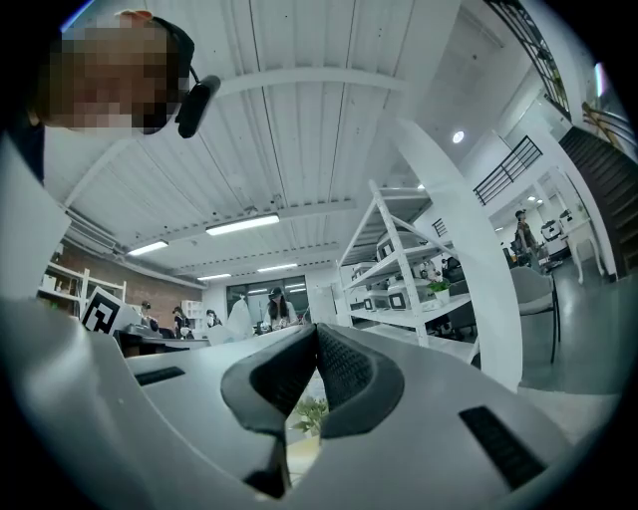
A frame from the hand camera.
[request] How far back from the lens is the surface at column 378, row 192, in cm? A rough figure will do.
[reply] Maybe 100 cm.
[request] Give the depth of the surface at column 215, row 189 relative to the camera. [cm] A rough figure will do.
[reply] Somewhere near 183 cm.
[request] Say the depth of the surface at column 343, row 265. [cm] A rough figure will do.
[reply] 266 cm or so.
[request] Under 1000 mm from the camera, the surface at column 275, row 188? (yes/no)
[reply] no
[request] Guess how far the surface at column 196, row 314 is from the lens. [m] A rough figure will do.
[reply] Roughly 4.13 m from the viewpoint.
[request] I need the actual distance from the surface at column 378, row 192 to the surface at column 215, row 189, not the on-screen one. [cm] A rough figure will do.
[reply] Just about 213 cm.
